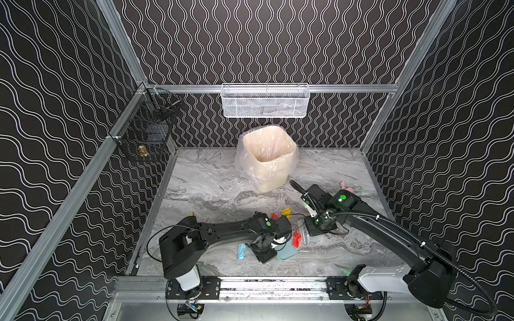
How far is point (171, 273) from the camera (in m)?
0.438
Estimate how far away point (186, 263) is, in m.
0.433
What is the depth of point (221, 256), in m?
0.839
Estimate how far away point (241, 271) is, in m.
0.805
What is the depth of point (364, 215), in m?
0.497
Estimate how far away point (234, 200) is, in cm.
100.2
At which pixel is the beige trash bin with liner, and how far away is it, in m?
(267, 155), 0.998 m
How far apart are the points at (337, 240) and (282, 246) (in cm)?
30.8
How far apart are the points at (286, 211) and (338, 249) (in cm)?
27.1
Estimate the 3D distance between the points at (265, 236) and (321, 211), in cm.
19.0
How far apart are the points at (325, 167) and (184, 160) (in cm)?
81.8
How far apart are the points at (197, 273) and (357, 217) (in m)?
0.492
